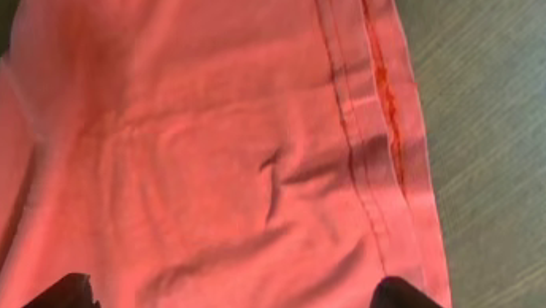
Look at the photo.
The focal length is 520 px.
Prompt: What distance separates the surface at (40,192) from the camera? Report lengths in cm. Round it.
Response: 28 cm.

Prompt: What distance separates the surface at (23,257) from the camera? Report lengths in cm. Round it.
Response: 28 cm.

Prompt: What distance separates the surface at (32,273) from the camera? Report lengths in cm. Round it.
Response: 29 cm.

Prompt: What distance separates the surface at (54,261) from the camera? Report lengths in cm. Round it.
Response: 29 cm.

